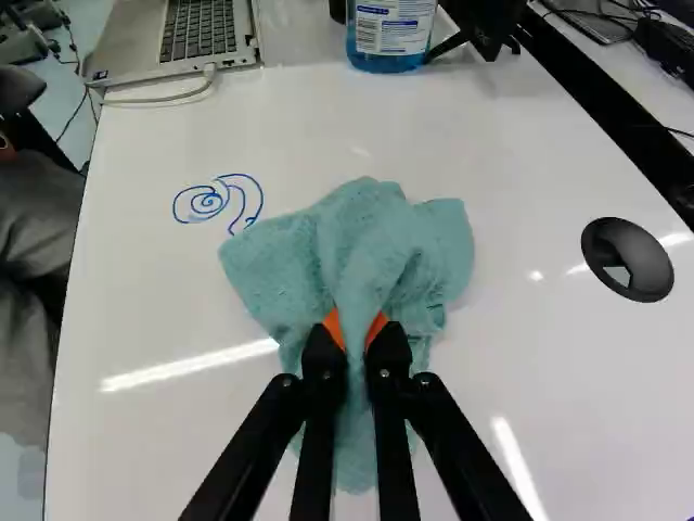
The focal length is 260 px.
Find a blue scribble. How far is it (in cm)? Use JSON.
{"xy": [198, 203], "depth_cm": 25.3}
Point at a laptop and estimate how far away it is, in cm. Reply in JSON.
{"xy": [153, 38], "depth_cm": 34.5}
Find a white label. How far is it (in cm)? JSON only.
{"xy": [394, 27], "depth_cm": 30.1}
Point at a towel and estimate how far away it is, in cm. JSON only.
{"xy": [364, 252], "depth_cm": 16.9}
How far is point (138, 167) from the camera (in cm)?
26.6
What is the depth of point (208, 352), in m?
0.196
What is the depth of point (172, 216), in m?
0.245
